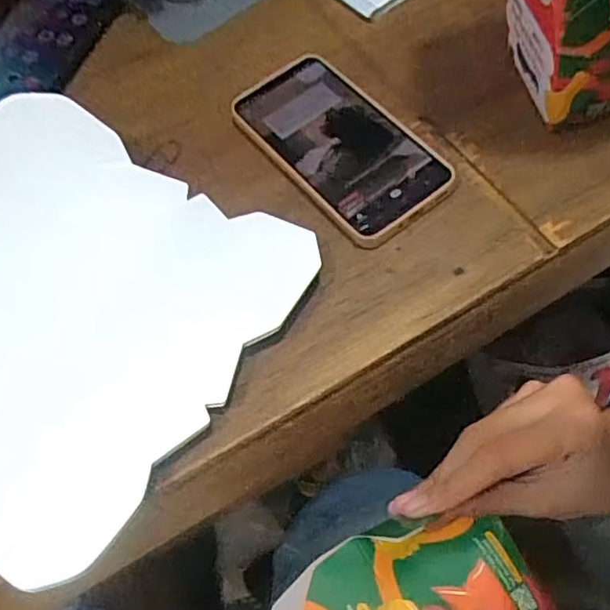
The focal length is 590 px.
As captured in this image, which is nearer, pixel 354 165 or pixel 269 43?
pixel 354 165

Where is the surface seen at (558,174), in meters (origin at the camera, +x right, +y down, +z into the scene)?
(0.165, -0.083, 0.372)

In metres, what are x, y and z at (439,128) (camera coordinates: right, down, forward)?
(0.097, -0.120, 0.419)

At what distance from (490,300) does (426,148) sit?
0.12 metres

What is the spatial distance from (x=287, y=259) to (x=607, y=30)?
21.7 centimetres

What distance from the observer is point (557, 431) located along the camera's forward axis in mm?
234

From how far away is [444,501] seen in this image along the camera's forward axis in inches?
9.49

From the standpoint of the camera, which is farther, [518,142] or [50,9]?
[50,9]

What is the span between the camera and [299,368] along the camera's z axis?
34.5 cm

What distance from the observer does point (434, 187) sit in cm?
37.7

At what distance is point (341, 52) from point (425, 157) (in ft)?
0.40

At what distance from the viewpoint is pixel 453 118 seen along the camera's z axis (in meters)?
0.42

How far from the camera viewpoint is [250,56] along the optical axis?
49.3cm

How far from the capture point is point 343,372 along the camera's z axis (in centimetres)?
33.7

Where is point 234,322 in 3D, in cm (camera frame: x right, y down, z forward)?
(-4.1, 1.4, 38.2)

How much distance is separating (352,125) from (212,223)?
115 millimetres

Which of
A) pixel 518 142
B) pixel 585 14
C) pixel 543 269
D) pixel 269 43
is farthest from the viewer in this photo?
pixel 269 43

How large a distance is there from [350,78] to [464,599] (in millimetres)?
361

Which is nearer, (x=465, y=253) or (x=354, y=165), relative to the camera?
(x=465, y=253)

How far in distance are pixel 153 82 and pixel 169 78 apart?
0.50 inches

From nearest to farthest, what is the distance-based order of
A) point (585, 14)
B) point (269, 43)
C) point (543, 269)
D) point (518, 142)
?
point (585, 14) → point (543, 269) → point (518, 142) → point (269, 43)

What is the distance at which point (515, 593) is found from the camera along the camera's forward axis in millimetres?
239

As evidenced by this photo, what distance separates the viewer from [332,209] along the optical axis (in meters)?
0.39
